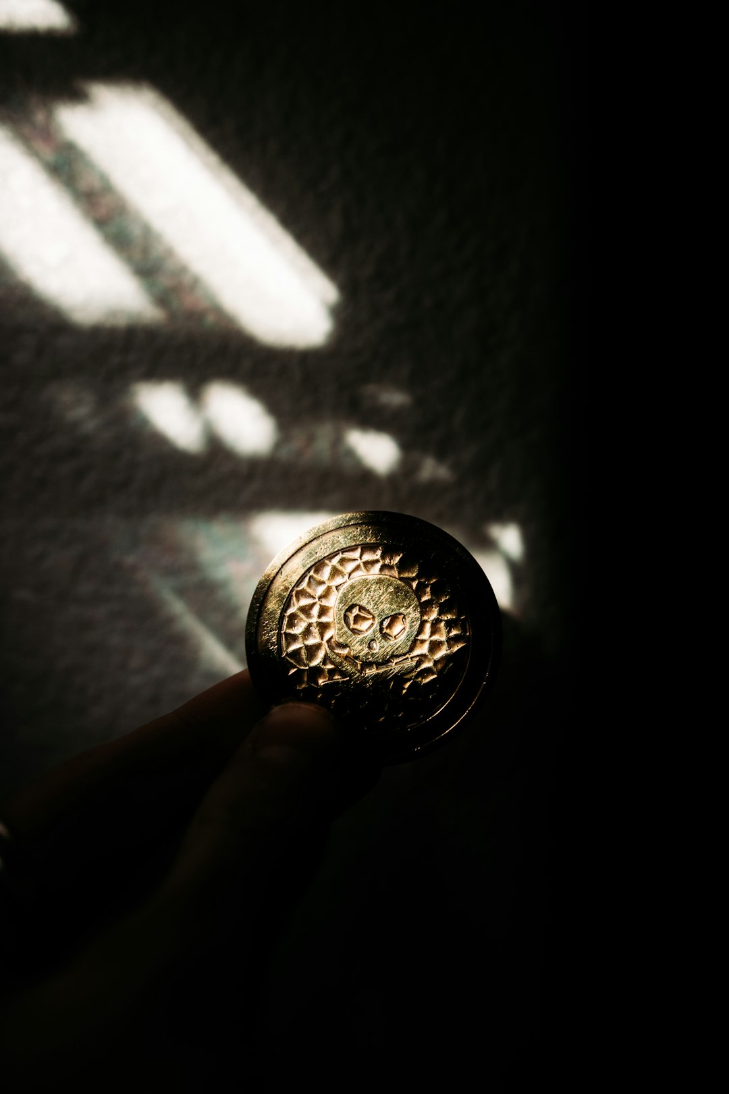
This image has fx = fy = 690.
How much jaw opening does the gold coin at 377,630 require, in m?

I'd put it at 0.044 m.

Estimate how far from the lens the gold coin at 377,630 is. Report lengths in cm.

I'd estimate 11.9 cm.

